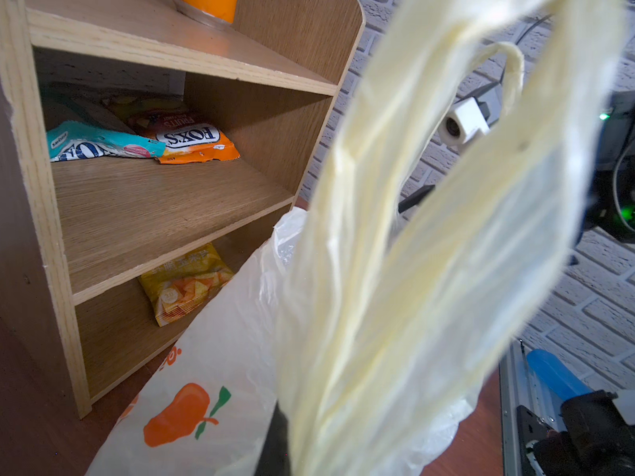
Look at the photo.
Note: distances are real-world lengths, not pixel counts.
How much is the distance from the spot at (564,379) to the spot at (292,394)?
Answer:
Between the spot at (564,379) and the spot at (292,394), the distance is 80.3 cm.
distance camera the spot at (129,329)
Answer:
The camera is separated from the spot at (129,329) by 31.1 cm.
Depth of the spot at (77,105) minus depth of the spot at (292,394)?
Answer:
Behind the spot at (292,394), at a greater camera distance, sits the spot at (77,105), by 20.8 cm.
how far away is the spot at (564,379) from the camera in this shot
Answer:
Measured from the camera, the spot at (564,379) is 61.8 cm away.
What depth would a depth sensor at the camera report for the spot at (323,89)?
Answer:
Looking through the camera, the spot at (323,89) is about 32.1 cm away.
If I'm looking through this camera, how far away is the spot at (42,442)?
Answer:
The z-distance from the camera to the spot at (42,442) is 22.1 cm.
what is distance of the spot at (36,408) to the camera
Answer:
The spot at (36,408) appears at a camera distance of 23.6 cm.
